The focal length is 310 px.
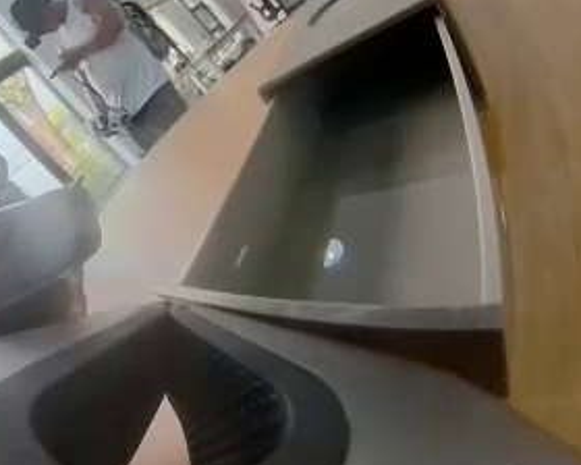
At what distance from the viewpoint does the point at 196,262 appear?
174 mm

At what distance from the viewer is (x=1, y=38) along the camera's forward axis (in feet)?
10.323

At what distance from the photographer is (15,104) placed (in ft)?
11.414

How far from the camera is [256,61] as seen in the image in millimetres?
700

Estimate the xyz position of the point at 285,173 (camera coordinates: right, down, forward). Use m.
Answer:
(-0.003, -0.042, 0.232)

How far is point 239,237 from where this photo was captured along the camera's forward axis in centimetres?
19.8

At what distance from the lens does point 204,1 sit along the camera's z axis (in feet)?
23.604

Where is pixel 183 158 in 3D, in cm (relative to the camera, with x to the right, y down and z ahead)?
(-18.5, -12.7, 52.4)

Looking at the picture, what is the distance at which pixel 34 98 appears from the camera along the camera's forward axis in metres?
3.758

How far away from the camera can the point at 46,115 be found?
397.6 cm

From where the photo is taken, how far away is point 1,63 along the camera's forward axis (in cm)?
315.7

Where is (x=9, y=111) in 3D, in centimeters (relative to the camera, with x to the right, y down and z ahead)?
(-443.7, -174.3, 340.2)
